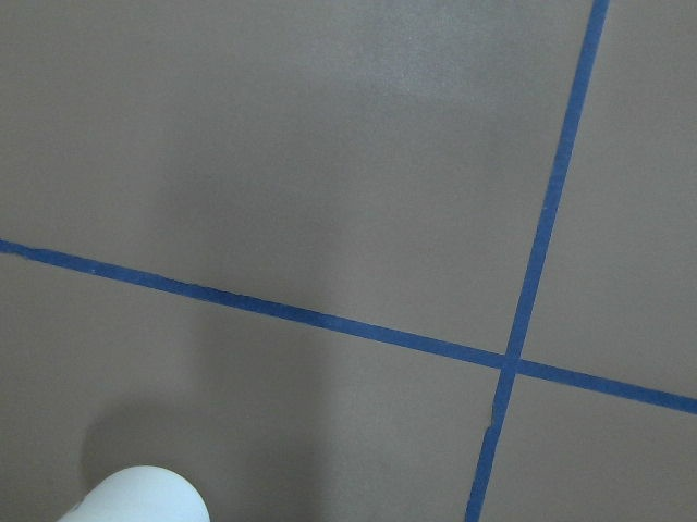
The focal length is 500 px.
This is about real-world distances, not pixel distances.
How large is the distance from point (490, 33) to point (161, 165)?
235mm

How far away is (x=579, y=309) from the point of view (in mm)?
335

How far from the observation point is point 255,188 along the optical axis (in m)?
0.34

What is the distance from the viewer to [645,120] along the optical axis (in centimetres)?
32.8

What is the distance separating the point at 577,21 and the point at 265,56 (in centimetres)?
20.6

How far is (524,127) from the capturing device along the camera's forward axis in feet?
1.09

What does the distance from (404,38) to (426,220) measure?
121mm

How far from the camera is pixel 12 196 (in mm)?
345

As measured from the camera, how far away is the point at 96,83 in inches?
13.37

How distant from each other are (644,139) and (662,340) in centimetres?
13.4

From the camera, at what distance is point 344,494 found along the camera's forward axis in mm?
345

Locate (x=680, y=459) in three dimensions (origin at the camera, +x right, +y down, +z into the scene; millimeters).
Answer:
(222, 135, 336)

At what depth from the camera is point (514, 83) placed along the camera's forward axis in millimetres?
330

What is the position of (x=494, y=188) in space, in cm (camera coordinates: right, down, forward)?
(9.6, -4.7, 33.3)

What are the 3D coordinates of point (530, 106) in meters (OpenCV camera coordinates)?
(0.119, -0.101, 0.330)

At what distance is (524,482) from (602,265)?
155 millimetres

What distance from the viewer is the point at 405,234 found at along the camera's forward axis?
1.104 ft

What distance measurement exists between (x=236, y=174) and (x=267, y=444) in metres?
0.18
